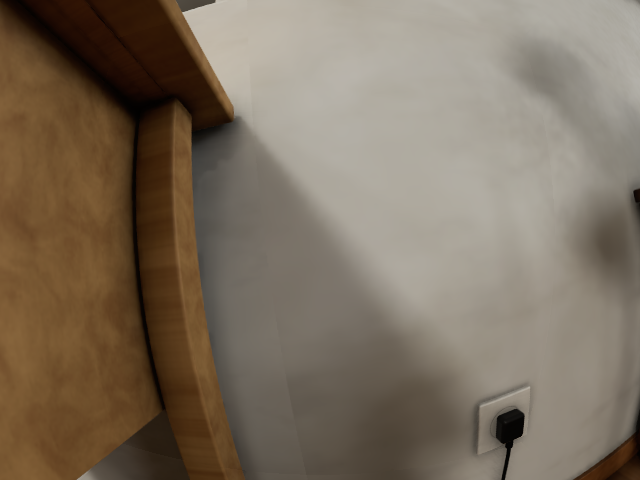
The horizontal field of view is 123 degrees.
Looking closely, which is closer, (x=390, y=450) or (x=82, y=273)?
(x=82, y=273)

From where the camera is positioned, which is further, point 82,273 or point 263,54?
point 263,54

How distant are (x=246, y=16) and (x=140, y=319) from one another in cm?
44.6

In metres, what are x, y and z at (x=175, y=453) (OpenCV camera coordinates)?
(-0.199, 0.294, 0.304)

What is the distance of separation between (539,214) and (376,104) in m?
0.264

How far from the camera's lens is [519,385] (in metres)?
0.306

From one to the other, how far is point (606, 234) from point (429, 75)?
1.242ft

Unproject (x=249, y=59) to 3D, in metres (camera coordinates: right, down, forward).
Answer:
(-0.098, -0.252, 0.357)

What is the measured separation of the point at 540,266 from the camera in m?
0.321

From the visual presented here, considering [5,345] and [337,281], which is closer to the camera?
[5,345]

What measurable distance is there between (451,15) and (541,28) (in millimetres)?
219

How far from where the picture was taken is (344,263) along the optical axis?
1.072ft

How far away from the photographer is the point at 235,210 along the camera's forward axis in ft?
1.099

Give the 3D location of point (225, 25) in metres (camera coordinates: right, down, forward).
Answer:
(-0.147, -0.334, 0.366)

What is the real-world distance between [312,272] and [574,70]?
23.89 inches

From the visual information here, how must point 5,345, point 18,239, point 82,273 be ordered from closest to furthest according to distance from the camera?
point 5,345 → point 18,239 → point 82,273

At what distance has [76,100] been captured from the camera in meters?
0.160

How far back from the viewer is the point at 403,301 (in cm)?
32.1

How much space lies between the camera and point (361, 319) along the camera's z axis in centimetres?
32.0

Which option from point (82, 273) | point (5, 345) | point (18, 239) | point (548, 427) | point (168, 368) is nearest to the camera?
point (5, 345)

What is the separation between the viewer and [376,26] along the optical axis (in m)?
0.360

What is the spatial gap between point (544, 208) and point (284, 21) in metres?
0.462

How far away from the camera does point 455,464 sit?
0.296 metres
